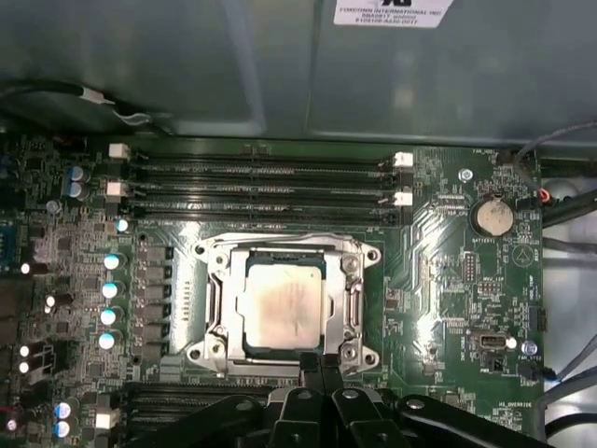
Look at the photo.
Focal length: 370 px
**Please tell me the depth of the point at x=246, y=287 as seen from the camera. No need to be exact.**
19 centimeters

**How far are the cpu near x=282, y=304 and the cover near x=350, y=281 from each other? No need to be exact.**
4 centimeters

**What is the true 3D distance from the point at x=531, y=156 to the point at x=578, y=187? No need to be exact.**
5 centimeters

**Identify the one closer to the camera: the point at x=582, y=133 or the point at x=113, y=29.**
The point at x=113, y=29

**does the cover near x=350, y=281 sit further than 9 centimeters away from the lens**
Yes

